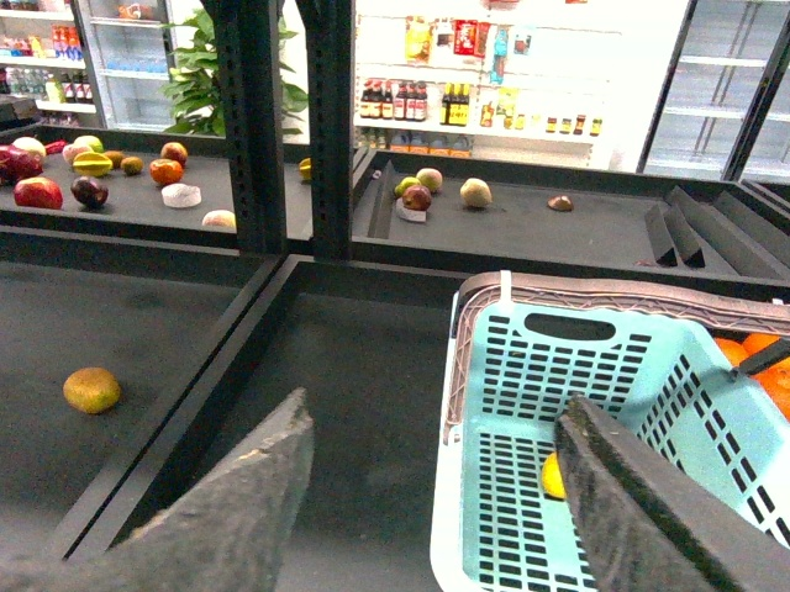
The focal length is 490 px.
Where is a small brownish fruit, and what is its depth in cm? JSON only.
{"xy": [93, 390], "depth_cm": 63.6}
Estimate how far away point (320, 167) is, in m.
0.87
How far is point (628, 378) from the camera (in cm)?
59.2
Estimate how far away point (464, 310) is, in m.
0.38
